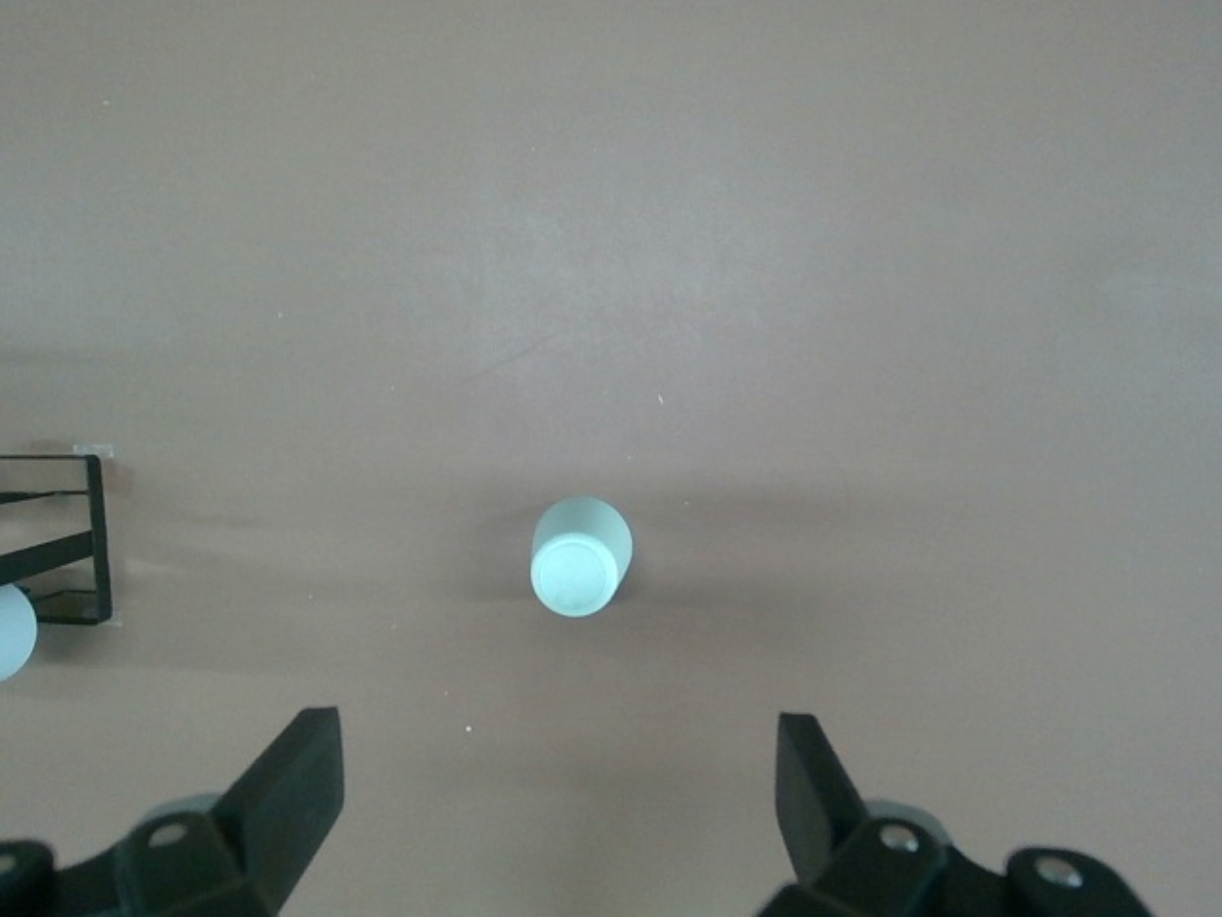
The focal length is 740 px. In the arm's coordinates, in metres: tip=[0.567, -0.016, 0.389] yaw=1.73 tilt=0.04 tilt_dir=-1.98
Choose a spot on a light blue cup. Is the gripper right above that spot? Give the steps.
Light blue cup: at (583, 539)
Going straight down, the gripper lands at: (612, 490)
Error right in the image ≈ -0.017 m
Error up in the image ≈ -0.020 m
Image right, in the arm's axes = (cos(yaw), sin(yaw)) = (cos(1.73), sin(1.73)) = (-0.159, 0.987)
Image up, in the arm's axes = (-sin(yaw), cos(yaw)) = (-0.987, -0.159)
Move = error right * image right + error up * image up = -0.017 * (-0.159, 0.987) + (-0.020) * (-0.987, -0.159) = (0.022, -0.014) m
Goal = tip + move = (0.567, -0.016) + (0.022, -0.014) = (0.589, -0.030) m
Length of the move = sqrt(0.022^2 + (-0.014)^2) = 0.026 m
Lined up (within 0.02 m)? 0.026 >= 0.02, so no
